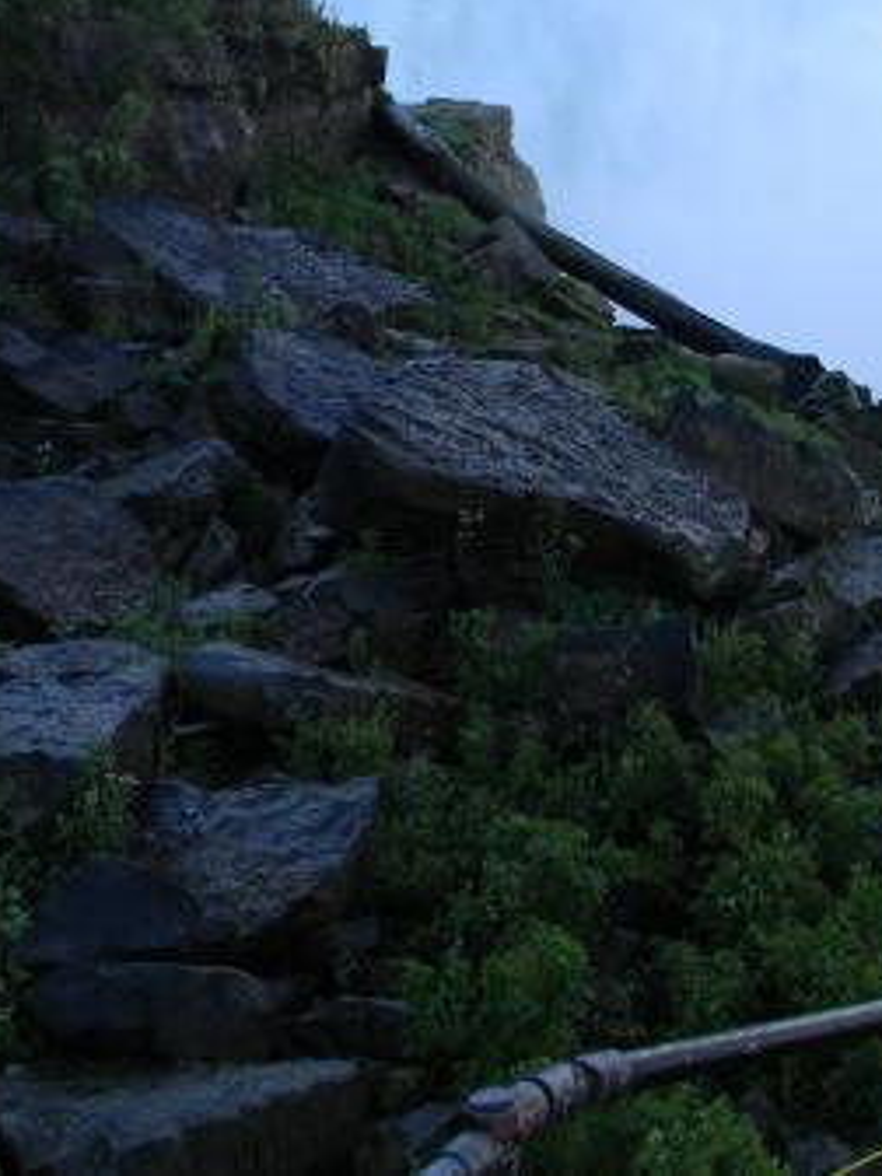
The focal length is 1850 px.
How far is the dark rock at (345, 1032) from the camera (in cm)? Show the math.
Opposite edges: (297, 1017), (411, 1033)
Physical size ≈ 37.0 cm
Size in the image = √((411 - 297)² + (1033 - 1017)²) = 115 px
Depth = focal length · physical size / size in the image = 1850 · 37.0 / 115 = 595.2 cm
